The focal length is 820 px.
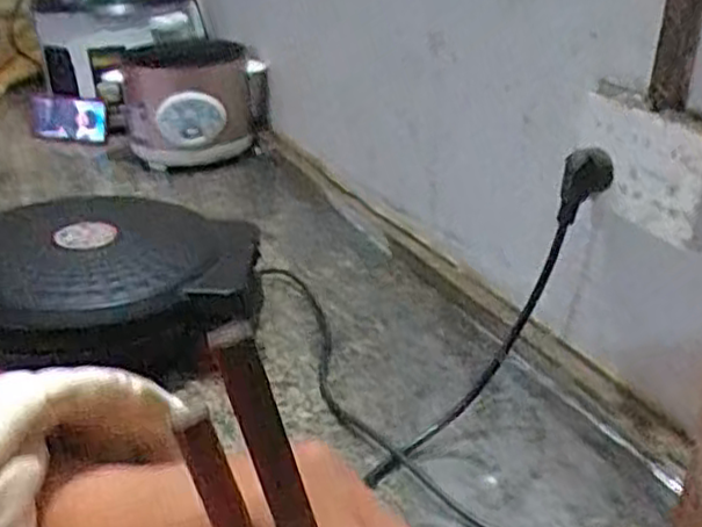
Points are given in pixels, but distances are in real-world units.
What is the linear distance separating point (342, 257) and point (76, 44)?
0.373 metres

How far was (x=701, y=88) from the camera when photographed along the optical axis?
1.638 ft

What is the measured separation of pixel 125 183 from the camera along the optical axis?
1031 millimetres

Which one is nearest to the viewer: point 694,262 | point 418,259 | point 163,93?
point 694,262

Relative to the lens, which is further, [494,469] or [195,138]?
[195,138]

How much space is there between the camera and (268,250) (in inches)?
36.71

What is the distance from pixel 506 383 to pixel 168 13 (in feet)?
1.718

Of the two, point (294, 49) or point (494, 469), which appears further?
point (294, 49)

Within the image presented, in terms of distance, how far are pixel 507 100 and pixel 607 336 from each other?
0.682 feet

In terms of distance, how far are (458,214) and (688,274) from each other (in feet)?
0.980

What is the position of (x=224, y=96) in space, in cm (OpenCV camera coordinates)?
(-15.0, -19.7, 96.6)

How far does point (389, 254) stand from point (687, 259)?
39.8 cm

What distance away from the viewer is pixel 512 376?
2.397 feet

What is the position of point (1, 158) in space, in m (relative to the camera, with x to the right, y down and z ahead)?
(-0.437, -0.131, 1.021)

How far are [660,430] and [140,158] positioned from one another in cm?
68.4

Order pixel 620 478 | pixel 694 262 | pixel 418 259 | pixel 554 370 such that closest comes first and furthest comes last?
pixel 694 262 → pixel 620 478 → pixel 554 370 → pixel 418 259

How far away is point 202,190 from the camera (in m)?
1.029

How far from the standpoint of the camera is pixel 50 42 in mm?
915

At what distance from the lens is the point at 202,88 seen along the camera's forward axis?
937 mm

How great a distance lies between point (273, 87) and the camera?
100.3 centimetres

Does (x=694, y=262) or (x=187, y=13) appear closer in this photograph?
(x=694, y=262)

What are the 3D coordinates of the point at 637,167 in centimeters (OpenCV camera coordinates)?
(19.3, -6.5, 55.1)

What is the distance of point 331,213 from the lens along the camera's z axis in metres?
0.994
